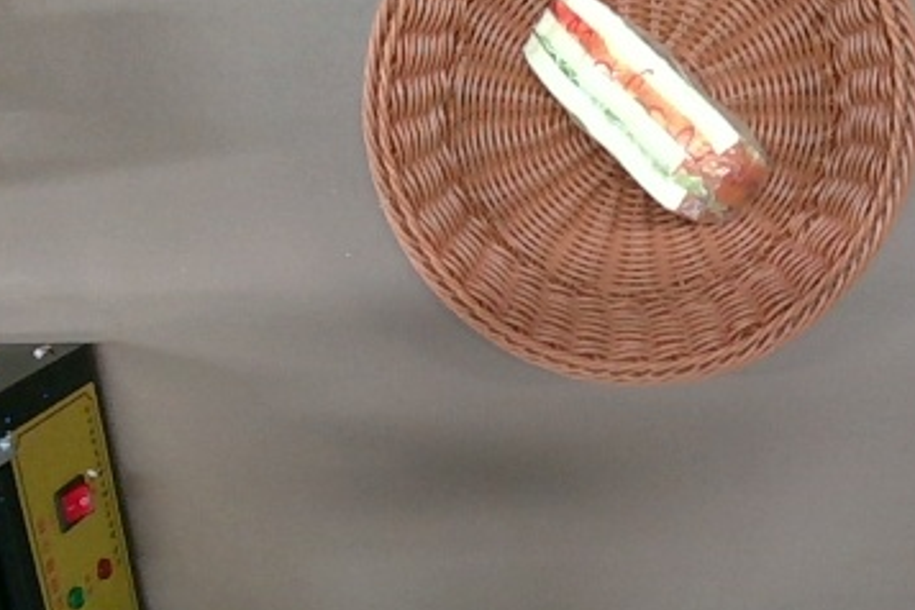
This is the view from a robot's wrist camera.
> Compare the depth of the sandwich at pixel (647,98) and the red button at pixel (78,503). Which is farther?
the red button
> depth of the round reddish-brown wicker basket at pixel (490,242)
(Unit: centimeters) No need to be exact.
about 58 centimeters
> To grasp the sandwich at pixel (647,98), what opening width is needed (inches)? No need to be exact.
about 2 inches
